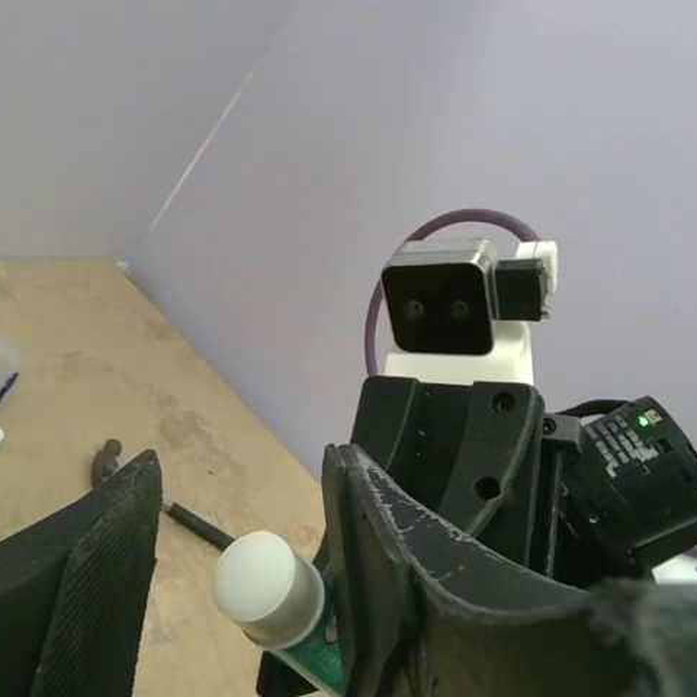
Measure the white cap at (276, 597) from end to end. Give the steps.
True size ~ 2.3 cm
Edge pixels: (225, 552), (312, 629)
Size in the image = sqrt((312 - 225)**2 + (629 - 552)**2) = 116 px
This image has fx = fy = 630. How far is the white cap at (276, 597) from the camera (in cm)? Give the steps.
Depth = focal length * true size / size in the image = 630 * 2.3 / 116 = 12.5 cm
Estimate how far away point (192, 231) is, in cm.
91.6
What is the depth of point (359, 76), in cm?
77.6
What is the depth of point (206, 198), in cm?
89.7
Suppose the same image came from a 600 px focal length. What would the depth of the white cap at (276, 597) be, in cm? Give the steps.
Depth = focal length * true size / size in the image = 600 * 2.3 / 116 = 11.9 cm
